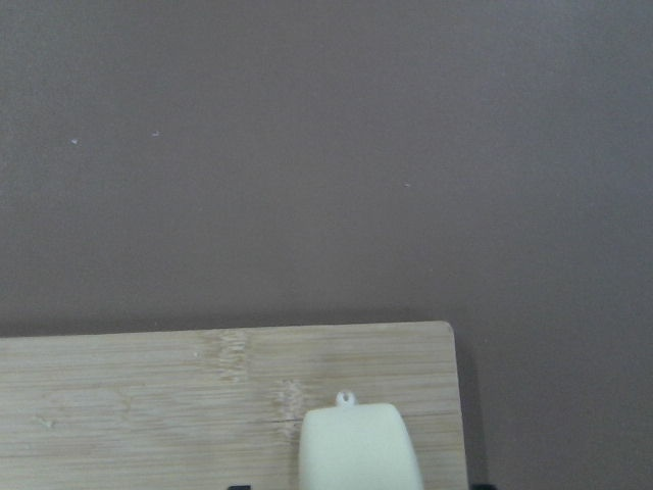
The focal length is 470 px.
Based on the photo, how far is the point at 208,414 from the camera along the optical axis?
0.175 metres

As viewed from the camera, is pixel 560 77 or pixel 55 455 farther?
pixel 560 77

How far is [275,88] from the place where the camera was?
0.222 m

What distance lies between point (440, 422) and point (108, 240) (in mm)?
155

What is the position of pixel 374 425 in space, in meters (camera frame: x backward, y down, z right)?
(-0.153, 0.057, 0.015)

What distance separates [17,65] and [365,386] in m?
0.214

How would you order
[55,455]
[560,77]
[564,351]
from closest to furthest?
1. [55,455]
2. [564,351]
3. [560,77]

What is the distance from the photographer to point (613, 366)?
20.1cm

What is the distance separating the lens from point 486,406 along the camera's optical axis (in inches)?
7.71

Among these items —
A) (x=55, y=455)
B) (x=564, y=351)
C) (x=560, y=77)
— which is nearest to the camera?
(x=55, y=455)

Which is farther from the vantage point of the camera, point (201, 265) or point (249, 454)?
point (201, 265)

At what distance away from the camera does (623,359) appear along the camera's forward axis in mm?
202

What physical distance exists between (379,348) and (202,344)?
67mm

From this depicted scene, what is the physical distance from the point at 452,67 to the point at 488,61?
1.8cm

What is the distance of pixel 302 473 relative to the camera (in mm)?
147

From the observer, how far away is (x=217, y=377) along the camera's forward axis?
0.178 metres

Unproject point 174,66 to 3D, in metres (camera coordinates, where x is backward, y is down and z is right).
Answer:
(-0.223, -0.085, -0.071)

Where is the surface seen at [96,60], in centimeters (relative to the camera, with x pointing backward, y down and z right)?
(-22.2, -8.8, -10.8)

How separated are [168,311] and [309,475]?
9.3 centimetres

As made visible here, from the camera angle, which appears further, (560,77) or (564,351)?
(560,77)

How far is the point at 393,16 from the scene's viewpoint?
23.1 cm

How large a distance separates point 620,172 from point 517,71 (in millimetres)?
67

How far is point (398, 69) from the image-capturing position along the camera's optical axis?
225mm
